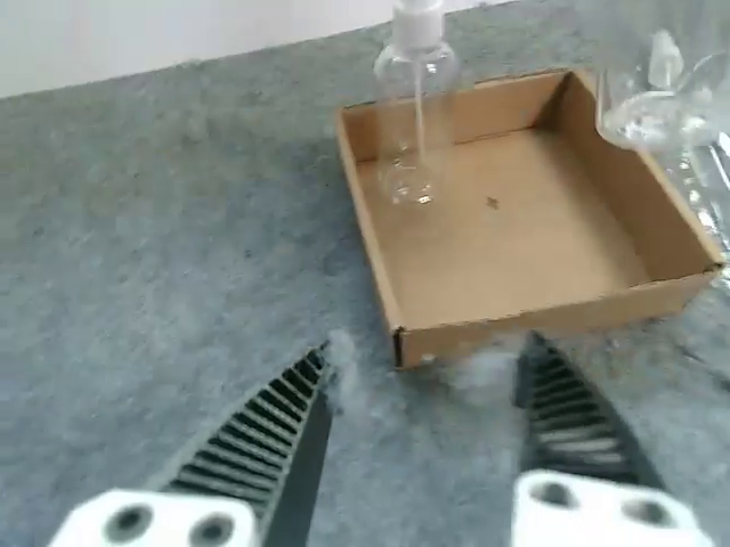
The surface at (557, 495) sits 78 mm from the camera.
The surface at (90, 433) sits 244 mm from the camera.
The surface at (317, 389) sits 115 mm from the camera.
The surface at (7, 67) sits 387 mm from the camera.
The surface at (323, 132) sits 355 mm from the camera.
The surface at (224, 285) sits 287 mm from the camera.
